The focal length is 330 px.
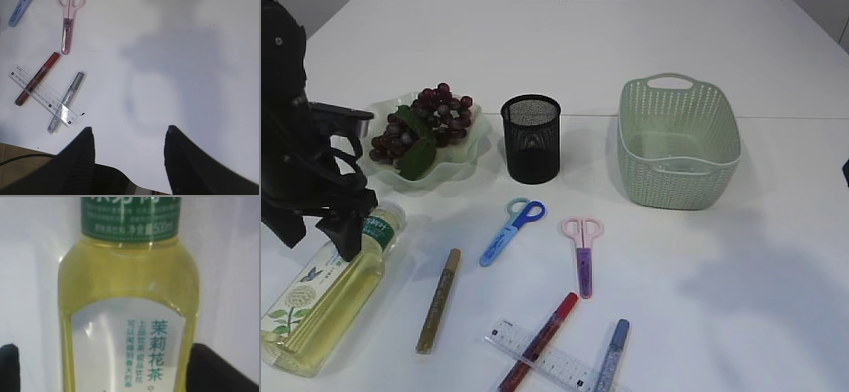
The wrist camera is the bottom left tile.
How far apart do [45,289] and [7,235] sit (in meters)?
0.036

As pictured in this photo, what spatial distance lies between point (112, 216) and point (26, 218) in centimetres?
6.8

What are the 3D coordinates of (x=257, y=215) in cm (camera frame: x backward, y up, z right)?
(-17.0, 4.0, 6.4)

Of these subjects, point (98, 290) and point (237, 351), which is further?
point (237, 351)

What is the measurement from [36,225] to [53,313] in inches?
2.08

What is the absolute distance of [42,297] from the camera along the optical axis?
185mm

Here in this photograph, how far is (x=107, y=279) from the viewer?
0.397 feet

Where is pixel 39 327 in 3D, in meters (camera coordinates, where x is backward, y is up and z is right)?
(-0.194, -0.020, -0.054)

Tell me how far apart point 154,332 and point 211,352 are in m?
0.022

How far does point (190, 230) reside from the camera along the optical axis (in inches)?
6.76

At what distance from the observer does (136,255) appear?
0.121 meters

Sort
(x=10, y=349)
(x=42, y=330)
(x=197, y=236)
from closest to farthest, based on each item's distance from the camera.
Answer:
(x=10, y=349) → (x=197, y=236) → (x=42, y=330)

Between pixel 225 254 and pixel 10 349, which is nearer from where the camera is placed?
pixel 10 349

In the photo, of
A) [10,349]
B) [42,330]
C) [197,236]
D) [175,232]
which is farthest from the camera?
[42,330]

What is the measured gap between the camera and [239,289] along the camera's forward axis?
7.40 inches

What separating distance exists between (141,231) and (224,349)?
11.4 cm

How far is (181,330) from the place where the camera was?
13.0 centimetres

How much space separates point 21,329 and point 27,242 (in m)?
0.056

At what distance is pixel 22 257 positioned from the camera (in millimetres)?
174

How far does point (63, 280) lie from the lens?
5.25 inches

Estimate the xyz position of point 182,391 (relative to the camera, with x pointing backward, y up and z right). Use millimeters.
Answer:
(-151, -43, 23)

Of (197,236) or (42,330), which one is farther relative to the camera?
(42,330)

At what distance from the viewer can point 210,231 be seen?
0.566 feet
